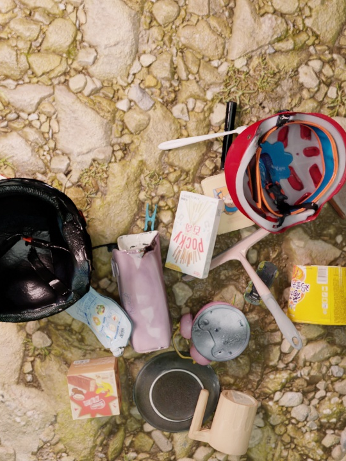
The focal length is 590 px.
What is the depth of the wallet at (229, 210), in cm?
115.7
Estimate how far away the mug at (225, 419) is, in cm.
119.1
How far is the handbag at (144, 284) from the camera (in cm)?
110.5
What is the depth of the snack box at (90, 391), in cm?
116.5
